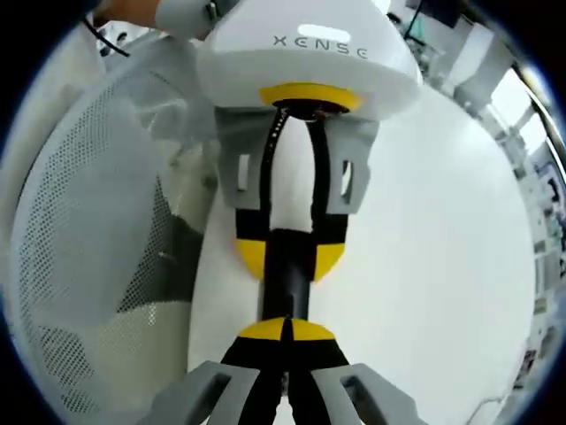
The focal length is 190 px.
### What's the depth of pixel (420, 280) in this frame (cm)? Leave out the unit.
16.9

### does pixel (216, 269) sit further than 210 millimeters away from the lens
No

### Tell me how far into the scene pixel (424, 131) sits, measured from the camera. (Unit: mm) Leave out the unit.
262

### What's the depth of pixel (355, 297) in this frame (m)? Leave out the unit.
0.162

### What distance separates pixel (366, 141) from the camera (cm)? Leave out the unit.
9.2

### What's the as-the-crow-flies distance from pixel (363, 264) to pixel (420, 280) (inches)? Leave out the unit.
3.3

